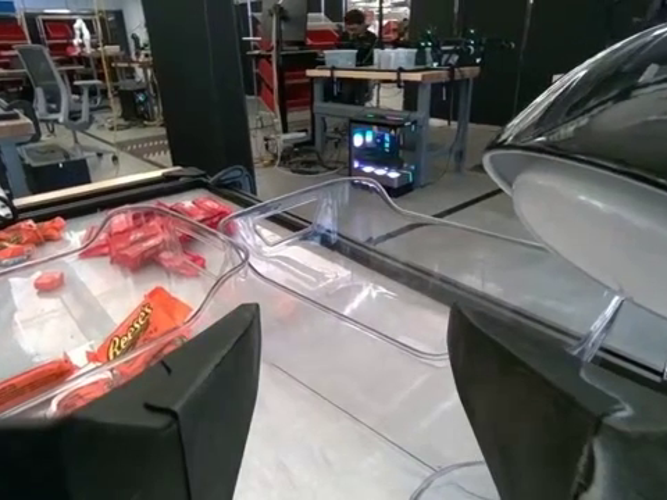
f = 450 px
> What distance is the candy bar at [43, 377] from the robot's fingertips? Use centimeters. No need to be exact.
30 centimetres
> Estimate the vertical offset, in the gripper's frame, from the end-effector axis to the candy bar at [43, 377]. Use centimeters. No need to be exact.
down: 14 centimetres
